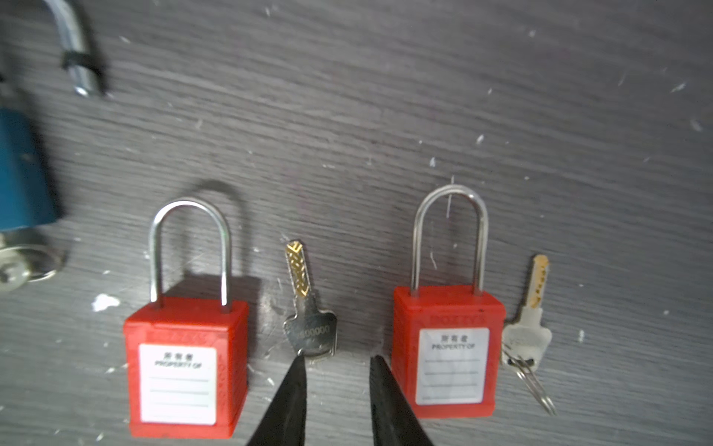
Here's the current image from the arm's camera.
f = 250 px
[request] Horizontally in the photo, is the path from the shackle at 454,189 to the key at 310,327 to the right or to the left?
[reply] left
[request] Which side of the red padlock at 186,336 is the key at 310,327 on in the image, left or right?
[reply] right
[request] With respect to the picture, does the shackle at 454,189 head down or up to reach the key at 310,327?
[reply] down
